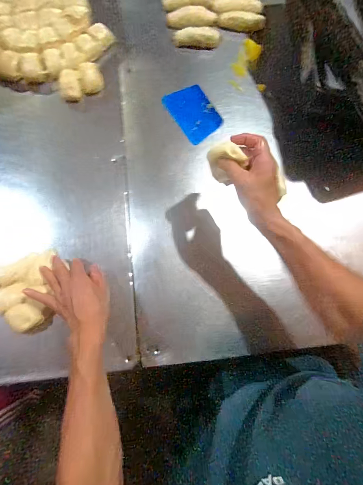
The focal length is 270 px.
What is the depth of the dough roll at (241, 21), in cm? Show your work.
Edge pixels: (217, 20), (264, 23)
Physical size ≈ 10.8 cm
Size in the image = √((264 − 217)² + (23 − 20)²) = 47 px
Depth = focal length × physical size / size in the image = 270 × 10.8 / 47 = 62.0 cm
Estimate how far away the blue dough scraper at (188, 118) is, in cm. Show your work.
Edge pixels: (174, 91), (208, 137)
Physical size ≈ 12.2 cm
Size in the image = √((208 − 174)² + (137 − 91)²) = 57 px
Depth = focal length × physical size / size in the image = 270 × 12.2 / 57 = 57.8 cm
